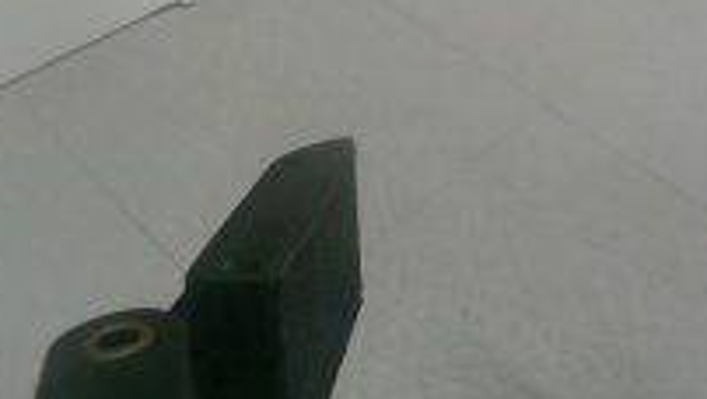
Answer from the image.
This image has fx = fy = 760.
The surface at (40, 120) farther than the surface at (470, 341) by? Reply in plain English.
Estimated 5 cm.
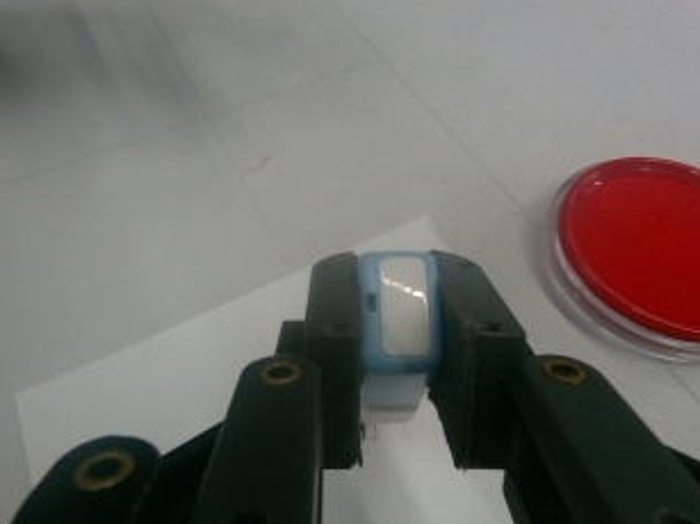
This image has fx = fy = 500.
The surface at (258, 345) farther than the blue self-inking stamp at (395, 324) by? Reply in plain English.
Estimated 8 cm.
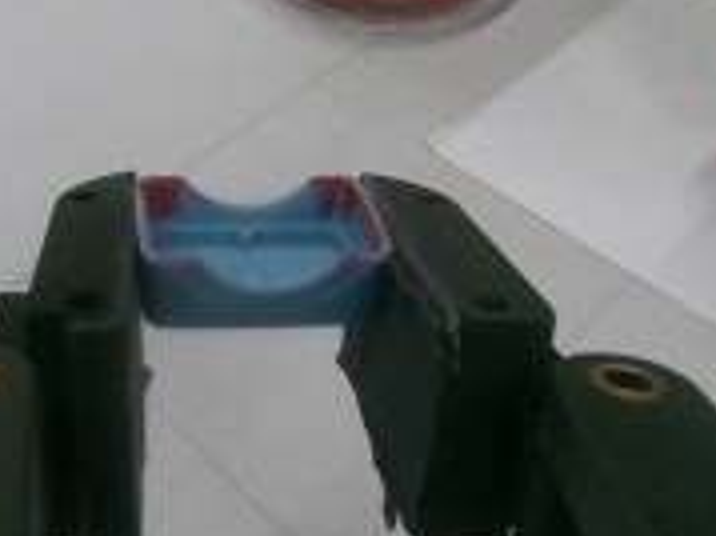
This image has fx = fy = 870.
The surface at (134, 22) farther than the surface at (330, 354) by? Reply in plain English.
Estimated 6 cm.
